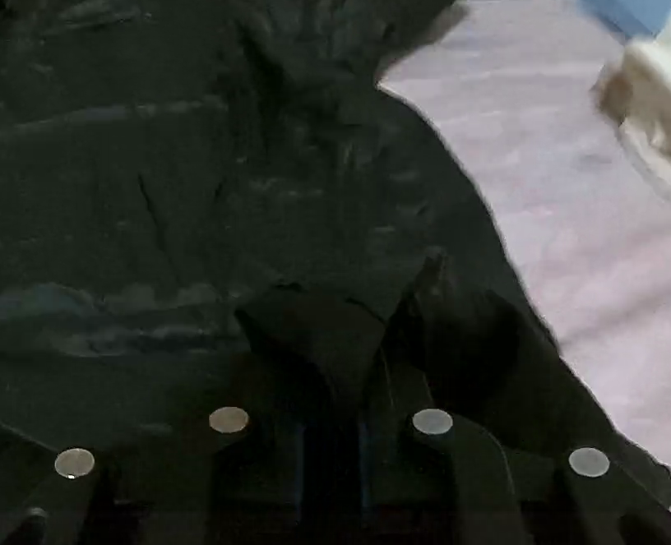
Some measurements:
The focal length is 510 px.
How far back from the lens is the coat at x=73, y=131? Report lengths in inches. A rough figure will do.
9 inches

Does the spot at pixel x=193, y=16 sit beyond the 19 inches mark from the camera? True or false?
false

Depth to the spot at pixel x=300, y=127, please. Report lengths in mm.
222 millimeters

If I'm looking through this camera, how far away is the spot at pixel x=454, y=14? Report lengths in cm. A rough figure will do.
37 centimeters

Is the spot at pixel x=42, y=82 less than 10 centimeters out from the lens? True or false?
false

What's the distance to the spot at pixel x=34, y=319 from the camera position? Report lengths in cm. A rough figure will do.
15 centimeters

